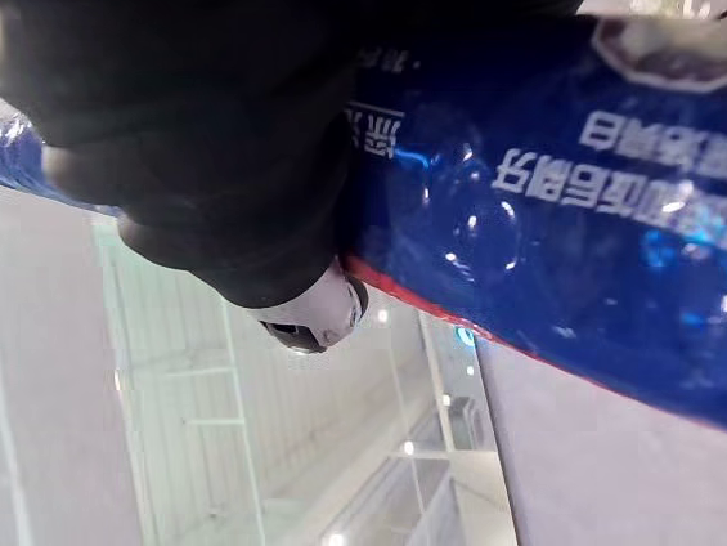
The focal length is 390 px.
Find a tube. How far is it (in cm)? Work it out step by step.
Location: (555, 219)
Opposite edges: (549, 19), (549, 362)
Apparent size = 362 − 19 = 343 px
Real size ≈ 5.6 cm
Distance = focal length × real size ÷ apparent size = 390 × 5.6 ÷ 343 = 6.4 cm
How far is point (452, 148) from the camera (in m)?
0.066
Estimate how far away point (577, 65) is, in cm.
5.6
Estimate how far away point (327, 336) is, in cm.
8.7
